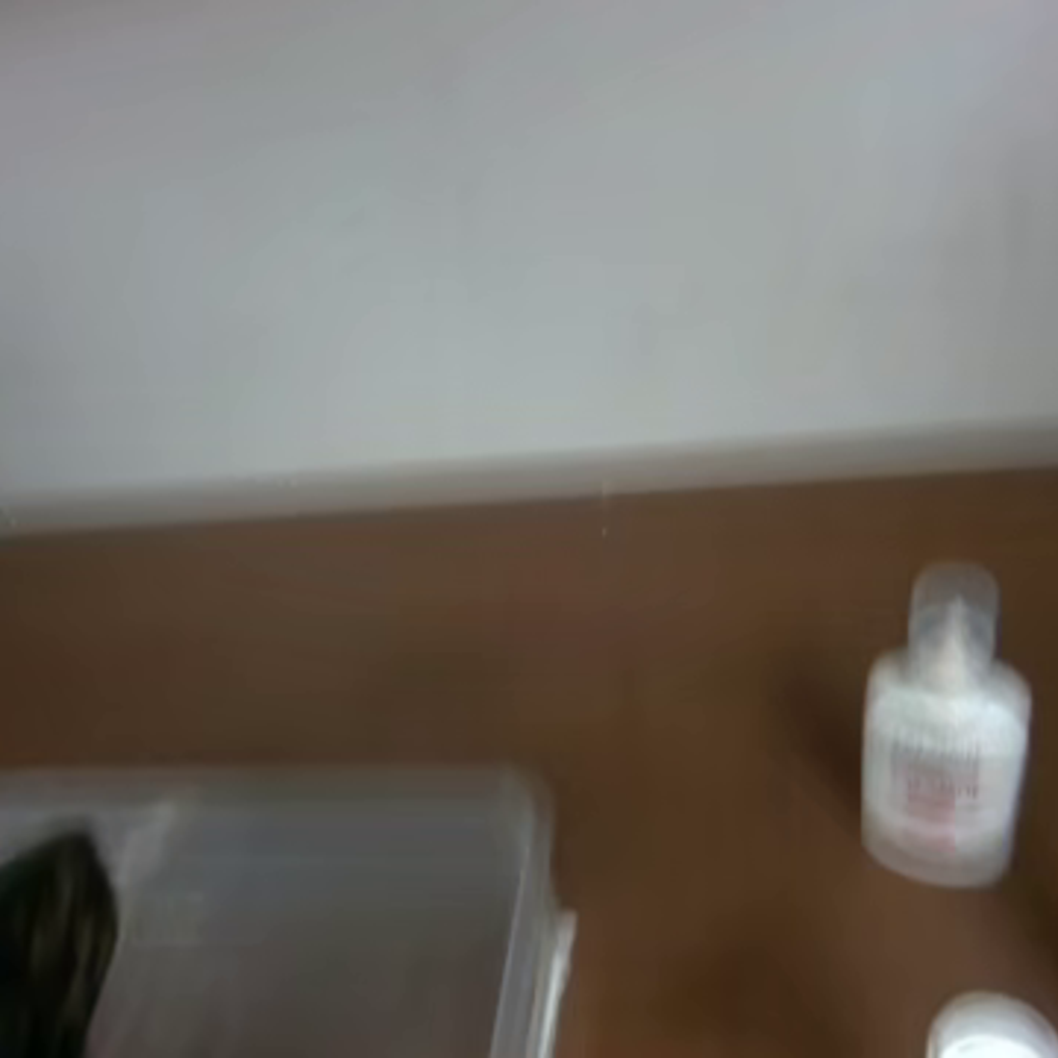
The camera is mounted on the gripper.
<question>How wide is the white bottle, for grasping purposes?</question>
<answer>59mm.</answer>
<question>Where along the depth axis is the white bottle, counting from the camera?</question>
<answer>368mm.</answer>
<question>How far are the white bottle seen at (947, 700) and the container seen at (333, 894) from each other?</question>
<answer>286mm.</answer>
